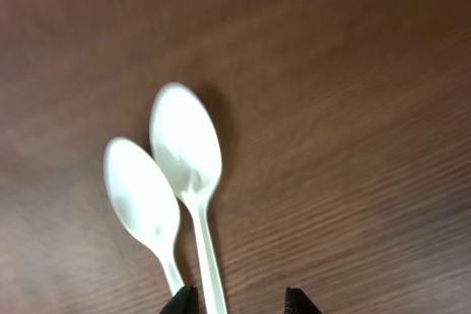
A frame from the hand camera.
Must the jaws be moved left so they line up with the spoon at (140, 194)? True or false? true
How far in the gripper's pointing direction does the spoon at (140, 194) lie beyond the fingertips in cm? Round it. 9
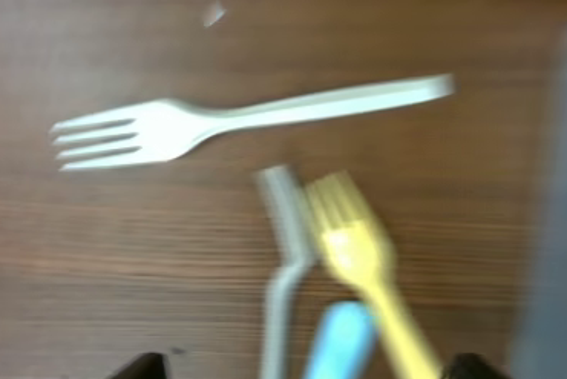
Must the jaws be moved left so they line up with the white fork at (149, 132)? True or false? true
How far in the gripper's pointing direction does the yellow utensil at (347, 229) lie beyond the fingertips in cm? Round it. 13
